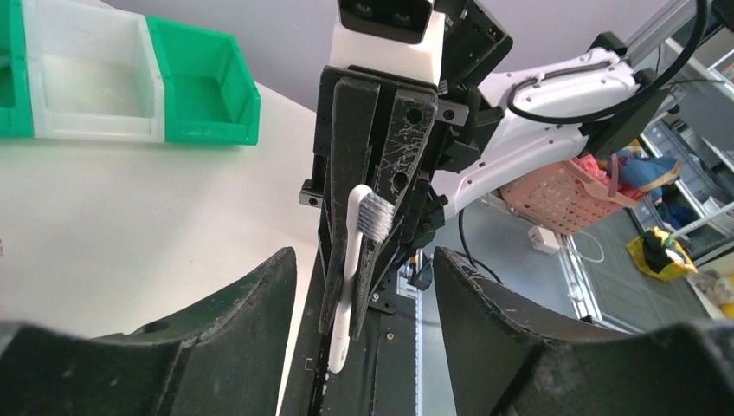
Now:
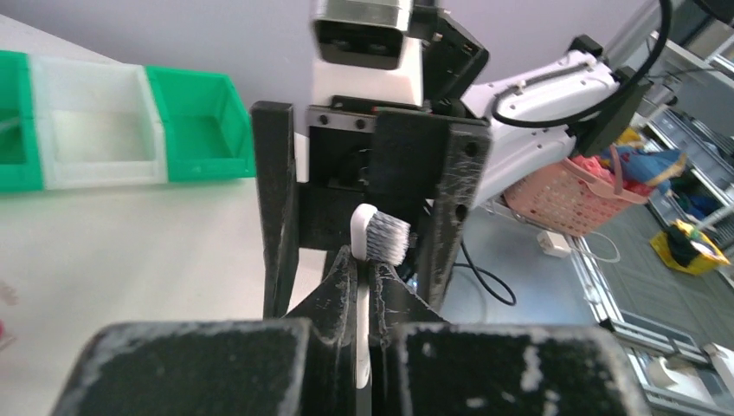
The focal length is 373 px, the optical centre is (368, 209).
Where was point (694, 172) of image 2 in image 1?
[677, 182]
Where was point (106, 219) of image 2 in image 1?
[98, 175]
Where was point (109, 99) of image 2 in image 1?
[106, 47]
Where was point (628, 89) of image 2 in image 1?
[649, 93]
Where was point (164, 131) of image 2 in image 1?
[165, 87]
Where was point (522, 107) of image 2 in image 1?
[538, 101]
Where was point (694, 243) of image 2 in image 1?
[668, 250]
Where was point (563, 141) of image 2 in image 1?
[575, 139]
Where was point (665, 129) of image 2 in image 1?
[653, 138]
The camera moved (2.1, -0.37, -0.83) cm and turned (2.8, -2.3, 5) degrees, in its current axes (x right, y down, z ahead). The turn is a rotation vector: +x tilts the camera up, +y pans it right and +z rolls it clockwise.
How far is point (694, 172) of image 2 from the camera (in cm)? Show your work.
Same point in image 1: (677, 182)
Lens distortion: small
Without the rotation = (677, 182) rotated by (-2.8, 2.3, -5) degrees = (699, 171)
Disparity in x = 699 - 694 = 5 px, too small to triangulate
Depth ≈ 342.7 cm
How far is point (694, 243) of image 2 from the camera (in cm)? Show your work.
Same point in image 1: (668, 250)
Lens distortion: small
Without the rotation = (668, 250) rotated by (-2.8, 2.3, -5) degrees = (698, 242)
Disparity in x = 698 - 694 = 4 px, too small to triangulate
Depth ≈ 292.0 cm
